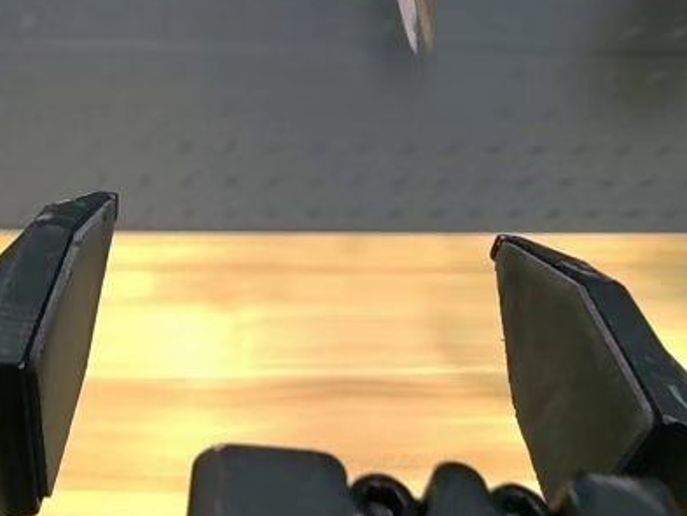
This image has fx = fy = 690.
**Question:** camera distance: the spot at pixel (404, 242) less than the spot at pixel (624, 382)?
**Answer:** no

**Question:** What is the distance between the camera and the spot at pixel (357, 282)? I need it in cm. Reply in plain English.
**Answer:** The spot at pixel (357, 282) has a depth from the camera of 36.0 cm.

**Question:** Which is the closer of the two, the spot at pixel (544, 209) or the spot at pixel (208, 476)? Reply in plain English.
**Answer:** Between the spot at pixel (208, 476) and the spot at pixel (544, 209), the nearer to the camera turns out to be the spot at pixel (208, 476).

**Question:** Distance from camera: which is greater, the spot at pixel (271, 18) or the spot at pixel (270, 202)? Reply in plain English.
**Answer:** Of the spot at pixel (271, 18) and the spot at pixel (270, 202), the one farther from the camera is the spot at pixel (270, 202).

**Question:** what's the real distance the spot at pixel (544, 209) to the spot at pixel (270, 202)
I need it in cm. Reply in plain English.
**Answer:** As the crow flies, the spot at pixel (544, 209) to the spot at pixel (270, 202) is 13.7 cm.

